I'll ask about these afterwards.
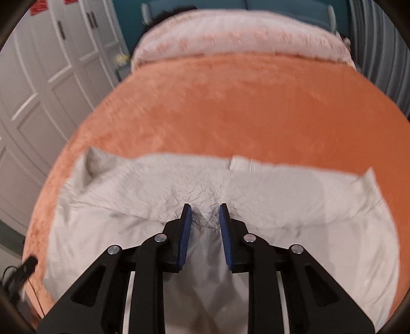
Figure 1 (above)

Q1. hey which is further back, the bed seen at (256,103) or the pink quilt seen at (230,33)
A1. The pink quilt.

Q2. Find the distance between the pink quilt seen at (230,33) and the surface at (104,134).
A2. 82.1 cm.

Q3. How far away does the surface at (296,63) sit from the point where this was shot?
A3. 57.7 cm.

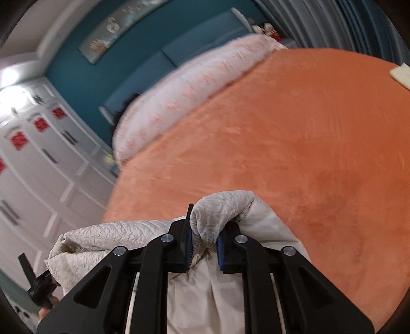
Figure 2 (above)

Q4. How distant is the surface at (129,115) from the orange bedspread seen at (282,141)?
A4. 112.0 cm.

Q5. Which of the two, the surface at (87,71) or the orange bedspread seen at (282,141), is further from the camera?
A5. The surface at (87,71).

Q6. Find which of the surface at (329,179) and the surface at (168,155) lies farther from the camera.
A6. The surface at (168,155).

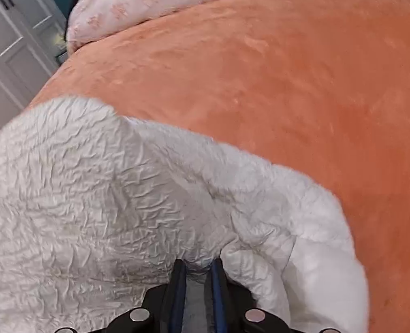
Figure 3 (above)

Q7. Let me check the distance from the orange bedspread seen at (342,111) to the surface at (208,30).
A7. 43.8 cm.

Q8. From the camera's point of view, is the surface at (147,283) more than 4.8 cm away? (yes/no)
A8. Yes.

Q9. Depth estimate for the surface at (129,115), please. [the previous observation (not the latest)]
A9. 109.2 cm.

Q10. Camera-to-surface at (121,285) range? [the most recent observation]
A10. 10.2 cm.

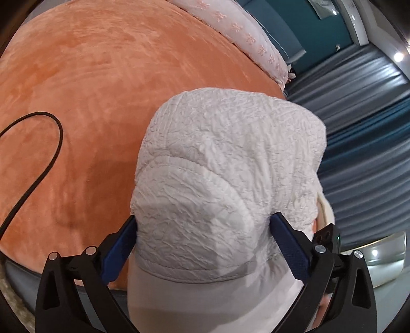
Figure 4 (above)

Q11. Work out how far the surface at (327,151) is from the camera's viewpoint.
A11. 129.8 cm.

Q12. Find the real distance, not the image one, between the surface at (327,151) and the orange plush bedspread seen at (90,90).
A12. 184.0 cm.

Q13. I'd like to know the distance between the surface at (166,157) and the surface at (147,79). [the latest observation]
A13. 22.4 cm.

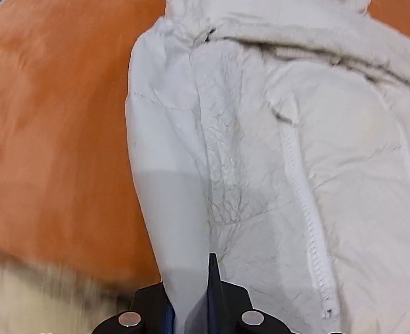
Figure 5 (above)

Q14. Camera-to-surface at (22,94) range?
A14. 24.7 cm.

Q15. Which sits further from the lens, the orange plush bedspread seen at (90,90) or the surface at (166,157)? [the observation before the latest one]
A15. The orange plush bedspread seen at (90,90).

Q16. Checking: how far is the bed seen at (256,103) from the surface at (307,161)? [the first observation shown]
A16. 20.6 cm.

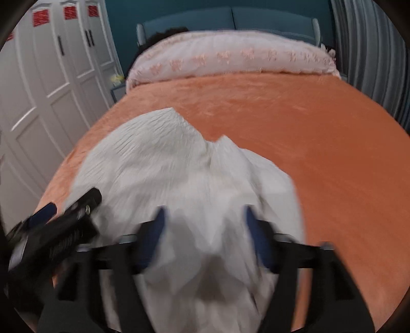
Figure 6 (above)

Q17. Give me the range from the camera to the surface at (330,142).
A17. 30.7 cm.

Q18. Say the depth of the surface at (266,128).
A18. 37.7 cm.

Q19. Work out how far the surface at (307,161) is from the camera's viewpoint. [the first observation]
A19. 23.9 cm.

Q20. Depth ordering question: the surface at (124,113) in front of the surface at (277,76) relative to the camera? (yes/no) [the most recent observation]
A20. Yes.

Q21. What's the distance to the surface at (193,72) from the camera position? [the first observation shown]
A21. 59.0 cm.

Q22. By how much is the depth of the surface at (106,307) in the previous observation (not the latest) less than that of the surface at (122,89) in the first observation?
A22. 45.6 cm.

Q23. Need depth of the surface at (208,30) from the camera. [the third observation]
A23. 56.7 cm.

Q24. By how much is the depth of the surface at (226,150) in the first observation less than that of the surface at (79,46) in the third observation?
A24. 82.2 cm.

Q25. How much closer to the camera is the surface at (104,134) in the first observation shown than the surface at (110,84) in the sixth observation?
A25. 98.8 cm.

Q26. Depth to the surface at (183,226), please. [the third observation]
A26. 11.3 cm.

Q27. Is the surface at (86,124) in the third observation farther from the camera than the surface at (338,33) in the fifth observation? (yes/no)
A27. No.

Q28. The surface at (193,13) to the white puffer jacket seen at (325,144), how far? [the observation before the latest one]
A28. 18.5 cm.

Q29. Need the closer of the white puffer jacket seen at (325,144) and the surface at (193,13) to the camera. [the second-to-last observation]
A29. The white puffer jacket seen at (325,144).

